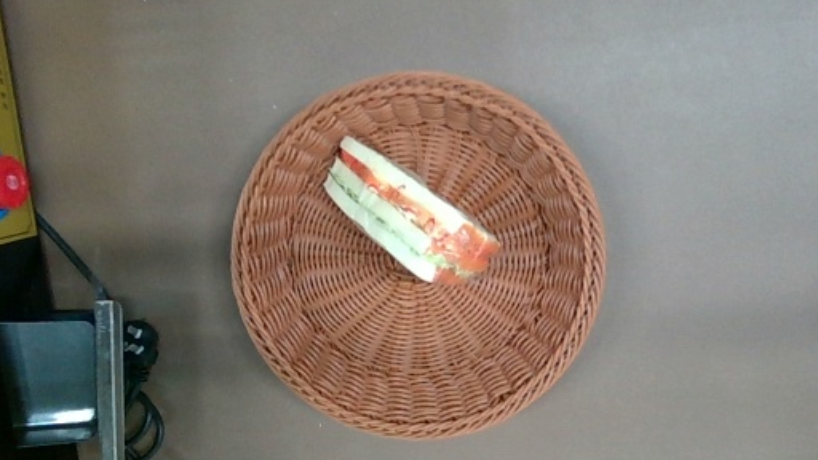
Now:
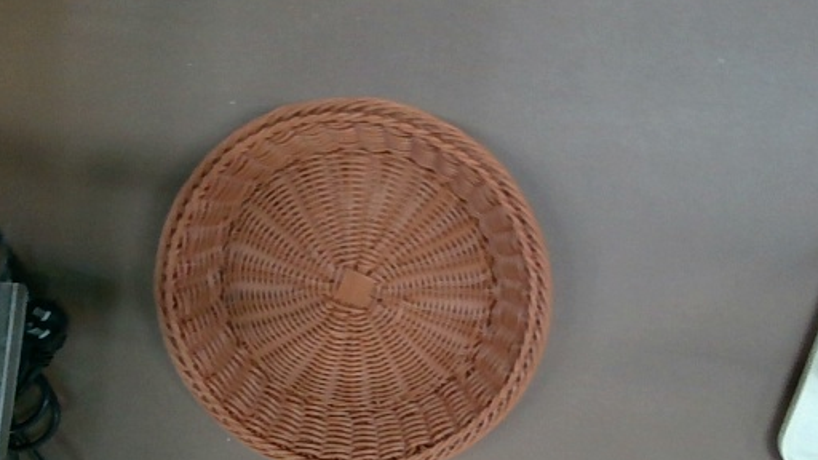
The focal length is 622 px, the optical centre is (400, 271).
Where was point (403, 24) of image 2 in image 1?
[417, 4]
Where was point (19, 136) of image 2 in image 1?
[91, 174]
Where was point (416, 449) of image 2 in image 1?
[499, 398]
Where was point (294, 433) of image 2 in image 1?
[382, 404]
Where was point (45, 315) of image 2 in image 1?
[138, 333]
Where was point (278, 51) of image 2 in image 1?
[308, 52]
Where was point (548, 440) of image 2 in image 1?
[626, 374]
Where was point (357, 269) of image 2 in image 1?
hidden
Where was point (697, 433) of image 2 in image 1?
[773, 343]
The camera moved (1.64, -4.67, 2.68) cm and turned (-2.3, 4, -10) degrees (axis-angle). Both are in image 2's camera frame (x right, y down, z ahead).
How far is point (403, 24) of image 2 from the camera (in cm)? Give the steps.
Same point in image 1: (417, 4)
Lens distortion: small
Without the rotation = (417, 4) rotated by (2.3, -4, 10) degrees = (423, -22)
Shift in y = -22 - 24 = -46 px
Pixels from centre = -22 - 271 = -293 px
Depth = (focal length * move down - pixels from centre * move ahead) / shift = (622 * (-4.67) - (-293) * 2.68) / (-46) = (-2904.74 - (-785.24)) / (-46) = -2119.5 / (-46) = 46.1 cm
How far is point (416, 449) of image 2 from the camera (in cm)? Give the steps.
Same point in image 1: (499, 398)
Lens distortion: small
Without the rotation = (499, 398) rotated by (2.3, -4, 10) degrees = (434, 383)
Shift in y = 383 - 449 = -66 px
Pixels from centre = 383 - 271 = 112 px
Depth = (focal length * move down - pixels from centre * move ahead) / shift = (622 * (-4.67) - 112 * 2.68) / (-66) = (-2904.74 - 300.16) / (-66) = -3204.9 / (-66) = 48.6 cm
